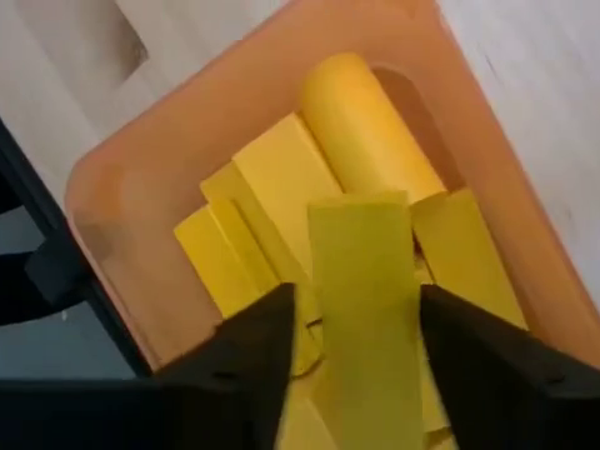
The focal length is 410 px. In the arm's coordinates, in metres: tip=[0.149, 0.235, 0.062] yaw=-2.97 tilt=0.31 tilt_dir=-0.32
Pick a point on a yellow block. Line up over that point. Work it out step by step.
Yellow block: at (358, 363)
Going straight down, the gripper lands at: (363, 296)
Gap right in the image ≈ 0.001 m
Gap up in the image ≈ -0.012 m
Image right, in the arm's axes = (cos(yaw), sin(yaw)) = (cos(-2.97), sin(-2.97)) = (-0.985, -0.171)
Image up, in the arm's axes = (-sin(yaw), cos(yaw)) = (0.171, -0.985)
Move = gap right × image right + gap up × image up = 0.001 × (-0.985, -0.171) + (-0.012) × (0.171, -0.985) = (-0.003, 0.012) m
Goal = tip + move = (0.149, 0.235) + (-0.003, 0.012) = (0.146, 0.247) m
Length of the move = √((-0.003)² + 0.012²) = 0.012 m
Lined up before moving (within 0.02 m)? 0.012 < 0.02, so yes
